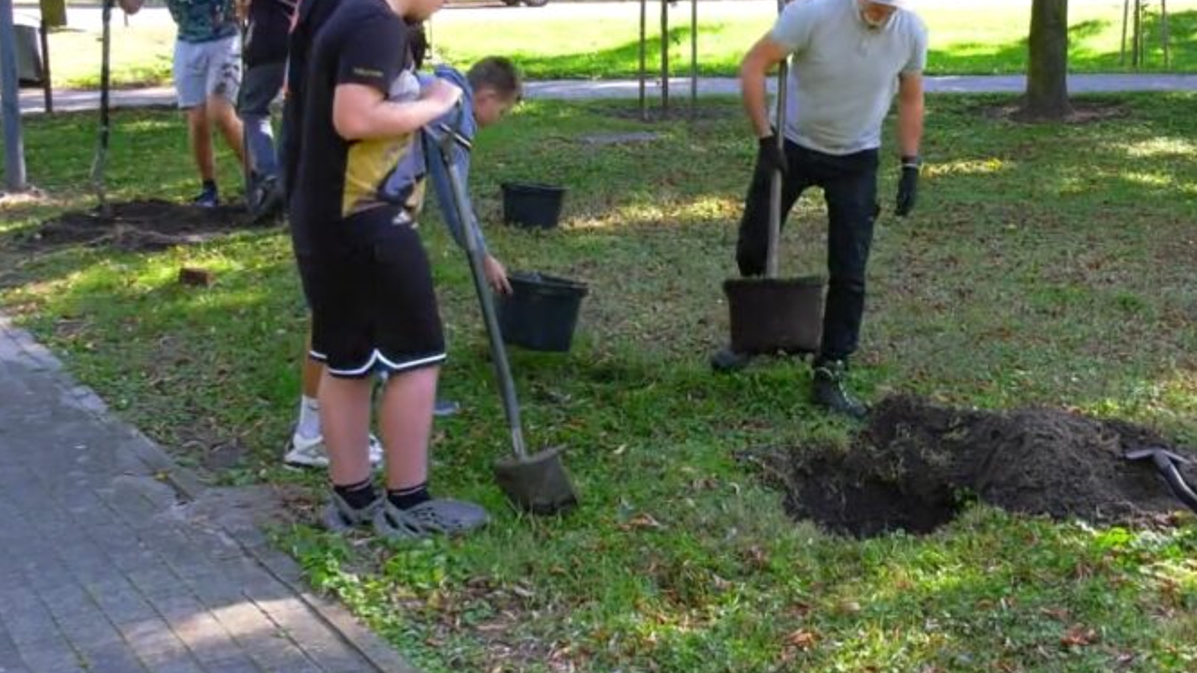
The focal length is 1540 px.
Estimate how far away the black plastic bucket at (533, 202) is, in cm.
927.3
